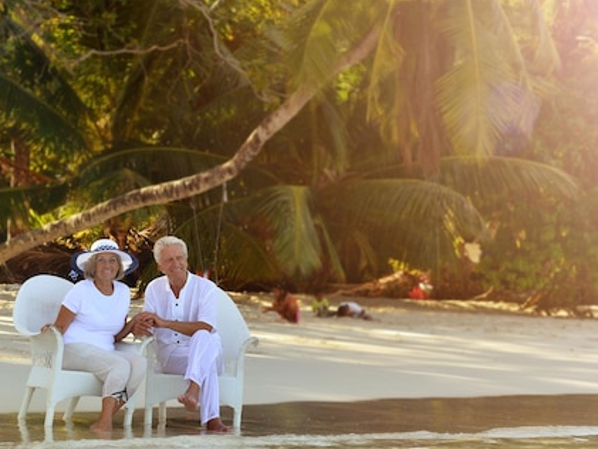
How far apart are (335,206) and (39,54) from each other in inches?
193

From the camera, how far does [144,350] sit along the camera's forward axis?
13.1 m

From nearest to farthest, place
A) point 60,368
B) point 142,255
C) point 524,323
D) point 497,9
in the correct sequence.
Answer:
point 60,368 < point 142,255 < point 497,9 < point 524,323

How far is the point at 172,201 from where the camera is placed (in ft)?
101

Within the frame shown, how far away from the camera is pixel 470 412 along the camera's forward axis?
1517 cm

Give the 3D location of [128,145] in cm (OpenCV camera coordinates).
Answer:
(-250, -115, 3443)

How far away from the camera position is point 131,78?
35.2 m

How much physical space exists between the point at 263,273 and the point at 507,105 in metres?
5.16

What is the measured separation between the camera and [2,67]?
30.7m

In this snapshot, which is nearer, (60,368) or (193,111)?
(60,368)

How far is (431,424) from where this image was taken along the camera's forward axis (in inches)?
555

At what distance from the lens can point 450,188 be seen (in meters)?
34.2

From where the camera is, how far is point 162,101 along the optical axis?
115ft

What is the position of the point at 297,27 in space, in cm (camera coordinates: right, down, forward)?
(-2, -242, 2888)

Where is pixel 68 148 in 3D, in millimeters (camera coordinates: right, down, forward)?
(-3393, -1120, 34642)

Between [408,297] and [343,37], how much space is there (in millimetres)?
12909

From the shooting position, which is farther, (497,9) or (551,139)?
(551,139)

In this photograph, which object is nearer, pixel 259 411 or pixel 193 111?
pixel 259 411

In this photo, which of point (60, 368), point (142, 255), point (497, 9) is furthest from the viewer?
point (497, 9)

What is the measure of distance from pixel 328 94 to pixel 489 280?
5.36 m

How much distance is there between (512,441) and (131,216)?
1738 cm

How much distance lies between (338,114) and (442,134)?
3441 mm

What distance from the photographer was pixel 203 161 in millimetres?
34333
